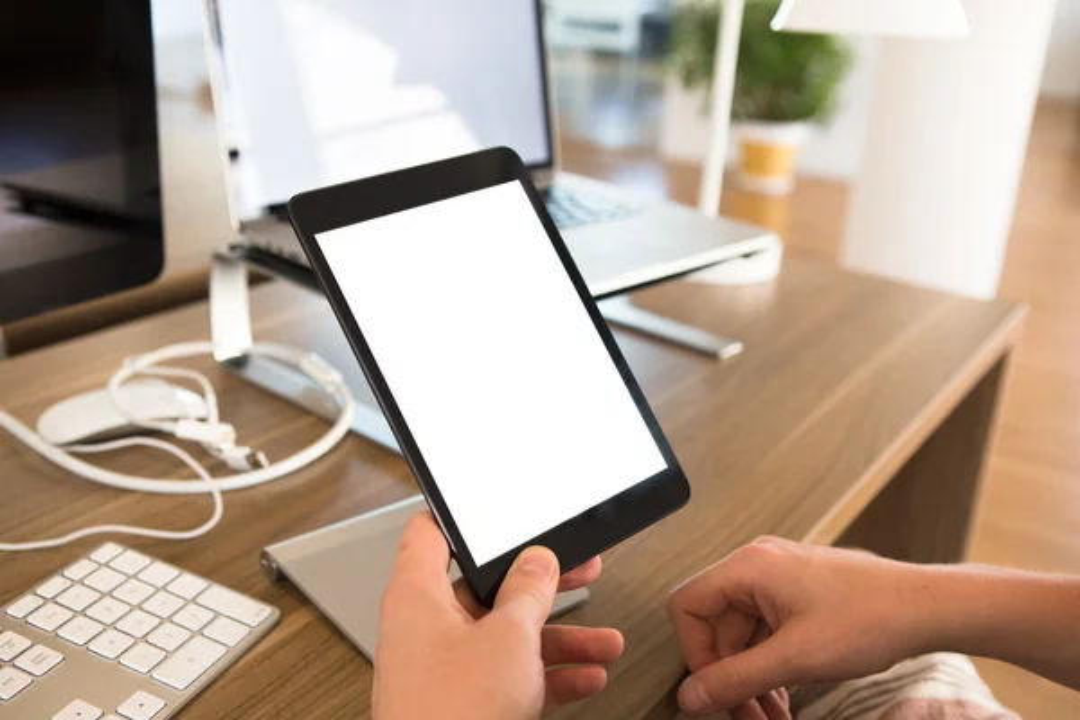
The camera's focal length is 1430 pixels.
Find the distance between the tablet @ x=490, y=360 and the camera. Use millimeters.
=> 663mm or so.
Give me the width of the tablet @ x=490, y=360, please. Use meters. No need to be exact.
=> Just about 0.11m.
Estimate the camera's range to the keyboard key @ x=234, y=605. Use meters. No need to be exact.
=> About 0.67m from the camera.
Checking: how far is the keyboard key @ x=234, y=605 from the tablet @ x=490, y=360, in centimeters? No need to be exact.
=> approx 17cm
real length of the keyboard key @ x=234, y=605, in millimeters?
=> 34mm or so.
